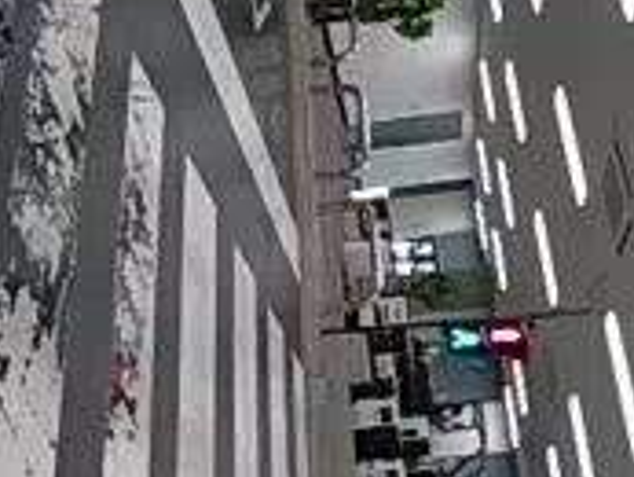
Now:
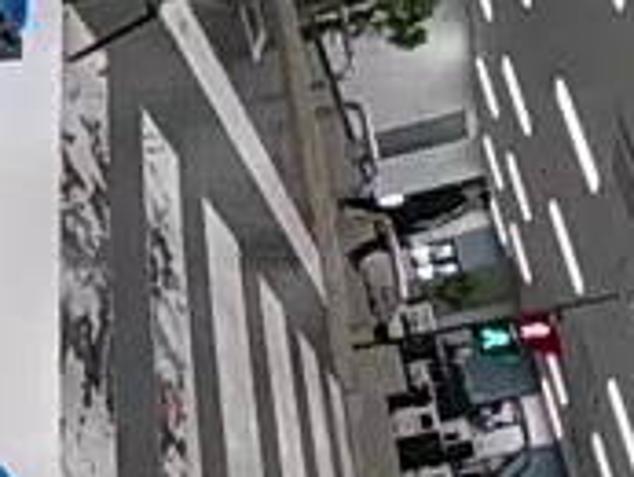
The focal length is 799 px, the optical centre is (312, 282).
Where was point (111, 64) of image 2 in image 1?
[106, 2]
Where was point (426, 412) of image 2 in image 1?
[387, 406]
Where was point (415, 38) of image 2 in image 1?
[421, 30]
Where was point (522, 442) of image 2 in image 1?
[478, 446]
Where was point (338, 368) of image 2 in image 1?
[305, 351]
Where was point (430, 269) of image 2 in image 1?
[408, 265]
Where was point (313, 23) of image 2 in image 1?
[320, 2]
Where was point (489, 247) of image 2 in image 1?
[469, 250]
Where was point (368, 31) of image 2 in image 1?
[374, 17]
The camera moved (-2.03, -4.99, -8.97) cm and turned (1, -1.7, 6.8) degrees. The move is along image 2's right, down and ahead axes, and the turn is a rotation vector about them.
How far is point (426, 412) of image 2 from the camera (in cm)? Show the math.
Same point in image 1: (387, 406)
Lens distortion: small
Corrected for the turn = (387, 406) rotated by (-1, 1.7, -6.8) degrees = (426, 410)
Disparity in y = 410 - 412 = -2 px, too small to triangulate
Depth by eye ≈ 951.9 cm
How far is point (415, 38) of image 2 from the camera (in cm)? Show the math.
Same point in image 1: (421, 30)
Lens distortion: small
Corrected for the turn = (421, 30) rotated by (-1, 1.7, -6.8) degrees = (415, 32)
Disparity in y = 32 - 38 = -6 px, too small to triangulate
Depth by eye ≈ 856.0 cm
